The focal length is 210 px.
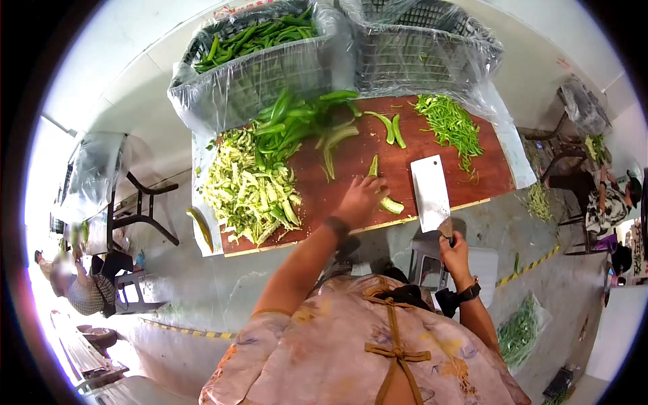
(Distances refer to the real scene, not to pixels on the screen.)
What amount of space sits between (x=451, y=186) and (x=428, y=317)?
1.391 ft

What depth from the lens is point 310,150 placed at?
563 millimetres

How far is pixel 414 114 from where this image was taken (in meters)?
0.568

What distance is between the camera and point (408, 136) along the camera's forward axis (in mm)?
567

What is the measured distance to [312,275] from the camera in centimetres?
36.3

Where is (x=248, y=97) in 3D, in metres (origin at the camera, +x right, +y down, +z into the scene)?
(-0.259, -0.324, 0.466)

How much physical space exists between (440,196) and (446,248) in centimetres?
12.5

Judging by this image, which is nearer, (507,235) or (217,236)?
(217,236)

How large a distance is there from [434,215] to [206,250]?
0.652 meters

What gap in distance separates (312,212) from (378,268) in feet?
2.599

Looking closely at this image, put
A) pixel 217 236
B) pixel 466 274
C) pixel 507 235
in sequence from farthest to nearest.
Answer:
pixel 507 235, pixel 217 236, pixel 466 274

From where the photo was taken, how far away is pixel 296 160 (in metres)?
0.561

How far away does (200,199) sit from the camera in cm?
53.7

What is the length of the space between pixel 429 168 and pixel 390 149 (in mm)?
140

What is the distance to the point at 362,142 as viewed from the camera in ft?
1.846

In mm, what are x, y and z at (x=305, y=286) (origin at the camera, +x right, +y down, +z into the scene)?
(-64, 127, 344)

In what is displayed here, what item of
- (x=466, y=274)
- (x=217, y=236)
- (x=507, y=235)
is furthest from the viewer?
(x=507, y=235)

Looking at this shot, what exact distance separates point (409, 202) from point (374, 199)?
0.508 ft

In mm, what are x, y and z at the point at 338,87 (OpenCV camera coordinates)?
(-12, -399, 563)

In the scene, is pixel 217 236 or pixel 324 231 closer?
pixel 324 231

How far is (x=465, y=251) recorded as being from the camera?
414 millimetres

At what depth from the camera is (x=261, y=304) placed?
277mm
